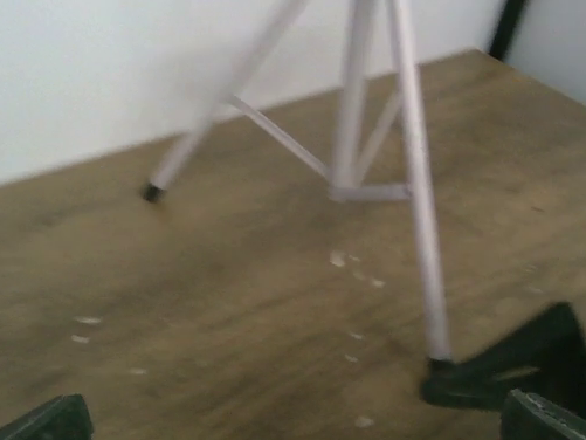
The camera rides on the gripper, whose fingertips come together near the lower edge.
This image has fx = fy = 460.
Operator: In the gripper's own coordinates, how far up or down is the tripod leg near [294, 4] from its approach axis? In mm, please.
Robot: Go 98 mm up.
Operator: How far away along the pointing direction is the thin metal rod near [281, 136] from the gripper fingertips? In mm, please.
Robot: That'd be 372 mm.
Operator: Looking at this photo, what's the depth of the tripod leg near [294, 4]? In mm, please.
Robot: About 335 mm from the camera.
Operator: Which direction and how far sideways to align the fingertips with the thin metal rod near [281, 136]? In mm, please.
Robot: It comes to 12 mm to the left.
